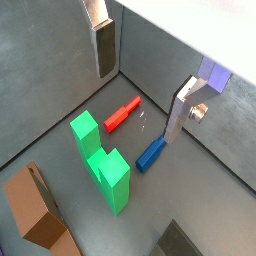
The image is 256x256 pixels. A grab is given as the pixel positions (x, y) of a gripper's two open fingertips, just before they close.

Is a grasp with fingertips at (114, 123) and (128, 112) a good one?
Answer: No

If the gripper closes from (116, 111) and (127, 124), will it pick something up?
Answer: Yes

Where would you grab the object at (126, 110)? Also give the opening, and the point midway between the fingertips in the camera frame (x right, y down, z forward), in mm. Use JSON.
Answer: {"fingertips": [[118, 106], [129, 125]], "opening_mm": 49, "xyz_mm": [-2, -23, 362]}

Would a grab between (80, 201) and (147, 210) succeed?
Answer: No

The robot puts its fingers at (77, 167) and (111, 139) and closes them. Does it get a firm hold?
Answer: Yes

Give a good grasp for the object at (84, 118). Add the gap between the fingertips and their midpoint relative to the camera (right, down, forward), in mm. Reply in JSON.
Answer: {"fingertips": [[89, 187], [117, 148]], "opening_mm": 61, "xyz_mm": [-31, 42, 232]}

